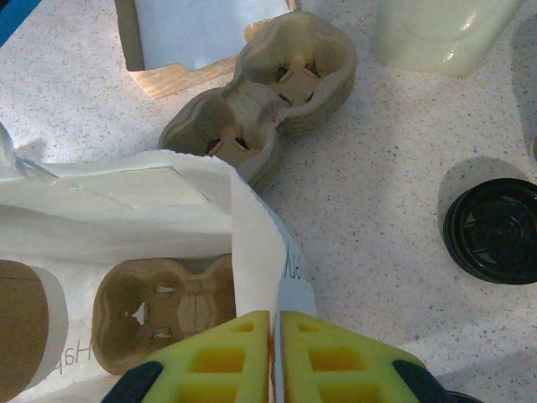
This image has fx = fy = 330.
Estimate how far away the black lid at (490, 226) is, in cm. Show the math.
True span ≈ 8.6 cm
Opposite edges: (490, 180), (490, 281)
Apparent span = 281 - 180 = 101 px
Depth = focal length · true span / apparent span = 330 · 8.6 / 101 = 28.1 cm
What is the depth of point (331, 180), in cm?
35.7
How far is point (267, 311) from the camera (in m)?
0.088
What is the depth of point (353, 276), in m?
0.327
